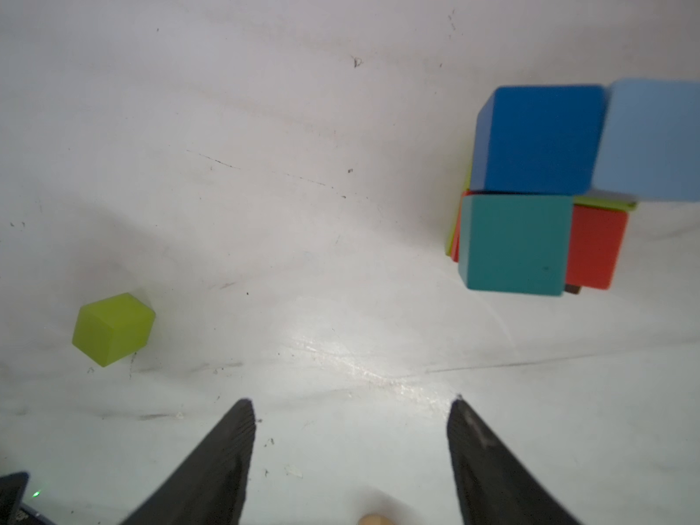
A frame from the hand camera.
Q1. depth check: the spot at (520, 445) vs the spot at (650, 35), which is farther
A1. spot at (520, 445)

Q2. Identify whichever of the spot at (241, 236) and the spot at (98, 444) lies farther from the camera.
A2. spot at (98, 444)

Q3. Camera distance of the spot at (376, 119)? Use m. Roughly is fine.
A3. 0.16

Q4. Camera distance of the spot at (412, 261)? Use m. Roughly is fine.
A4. 0.16

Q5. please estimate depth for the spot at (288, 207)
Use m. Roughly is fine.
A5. 0.18

